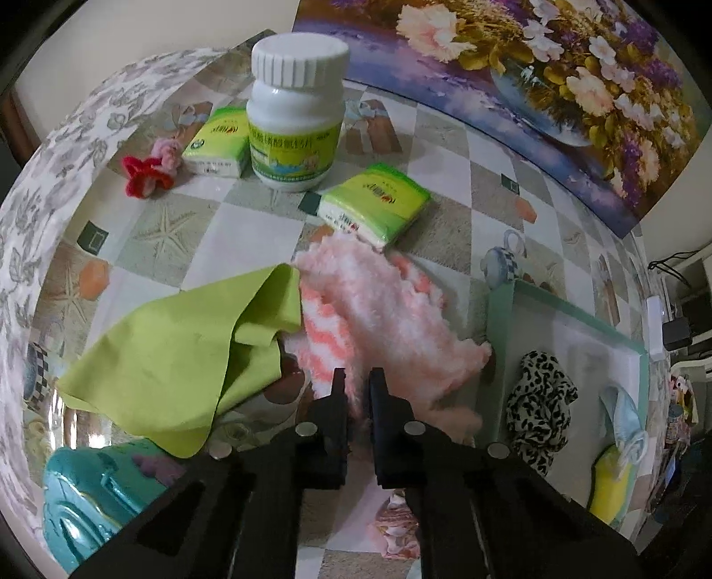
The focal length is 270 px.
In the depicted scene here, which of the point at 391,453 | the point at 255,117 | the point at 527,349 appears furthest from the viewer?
the point at 527,349

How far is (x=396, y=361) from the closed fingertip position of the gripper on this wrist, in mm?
23

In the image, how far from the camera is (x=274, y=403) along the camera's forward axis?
5.42 inches

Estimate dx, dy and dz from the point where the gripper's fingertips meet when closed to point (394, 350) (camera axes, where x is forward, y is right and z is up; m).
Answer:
(0.005, 0.020, 0.013)

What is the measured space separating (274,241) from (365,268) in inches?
2.57

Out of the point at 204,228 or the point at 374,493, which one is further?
the point at 204,228

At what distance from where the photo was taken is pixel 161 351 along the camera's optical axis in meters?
0.122

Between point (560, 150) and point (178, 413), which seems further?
point (560, 150)

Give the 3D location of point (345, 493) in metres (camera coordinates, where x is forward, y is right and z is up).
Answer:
(0.130, -0.005, -0.107)

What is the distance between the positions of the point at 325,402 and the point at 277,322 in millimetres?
53

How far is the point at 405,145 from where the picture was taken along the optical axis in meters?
0.216

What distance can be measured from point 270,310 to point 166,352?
2.60 inches

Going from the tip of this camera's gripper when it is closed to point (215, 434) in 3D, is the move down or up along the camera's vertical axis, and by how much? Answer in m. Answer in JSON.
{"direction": "down", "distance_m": 0.036}

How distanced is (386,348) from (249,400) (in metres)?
0.079

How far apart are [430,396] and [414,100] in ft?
1.026

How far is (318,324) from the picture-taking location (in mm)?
128

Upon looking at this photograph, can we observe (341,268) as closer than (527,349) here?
Yes

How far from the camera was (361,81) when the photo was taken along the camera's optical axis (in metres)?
0.238

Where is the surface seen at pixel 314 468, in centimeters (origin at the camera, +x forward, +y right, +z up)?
(6.6, -1.1, -4.5)

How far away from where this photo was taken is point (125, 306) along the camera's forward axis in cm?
12.9

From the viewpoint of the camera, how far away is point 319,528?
0.120 meters

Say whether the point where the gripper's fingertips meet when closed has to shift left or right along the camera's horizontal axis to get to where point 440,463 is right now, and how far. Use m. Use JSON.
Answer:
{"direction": "right", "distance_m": 0.023}

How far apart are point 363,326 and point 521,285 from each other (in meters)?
0.116

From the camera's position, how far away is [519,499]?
45 mm

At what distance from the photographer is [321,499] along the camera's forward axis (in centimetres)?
12.6

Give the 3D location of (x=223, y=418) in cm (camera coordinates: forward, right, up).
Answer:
(12.9, -7.2, -6.2)

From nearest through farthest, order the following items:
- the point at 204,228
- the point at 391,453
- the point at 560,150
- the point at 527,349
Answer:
the point at 391,453 < the point at 204,228 < the point at 527,349 < the point at 560,150
